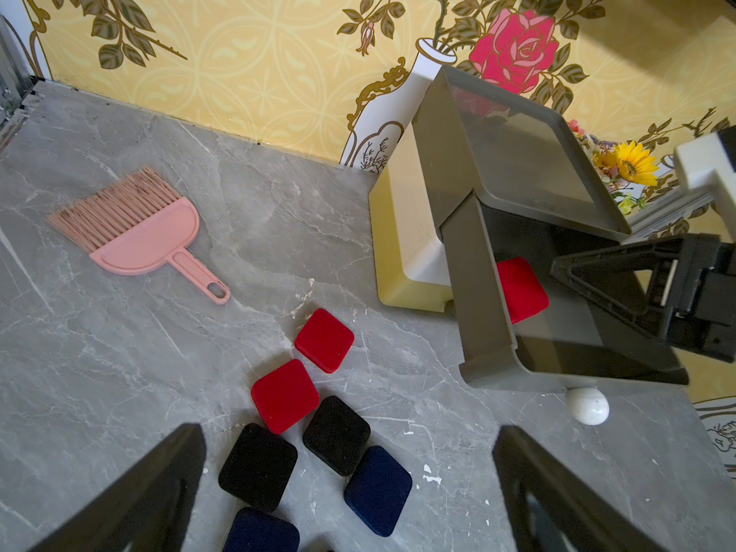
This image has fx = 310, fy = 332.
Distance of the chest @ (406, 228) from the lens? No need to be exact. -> About 0.39 meters from the camera.
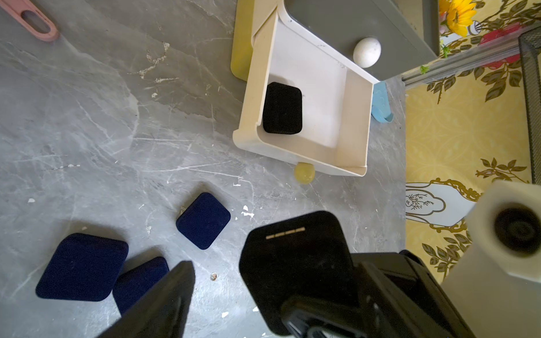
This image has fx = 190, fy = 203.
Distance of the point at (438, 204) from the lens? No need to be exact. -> About 0.63 meters from the camera.
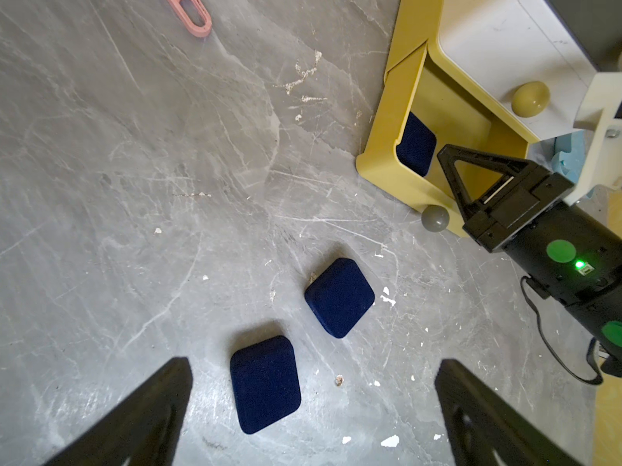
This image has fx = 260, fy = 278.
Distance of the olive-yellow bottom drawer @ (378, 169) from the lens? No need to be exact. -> About 0.26 meters from the camera.
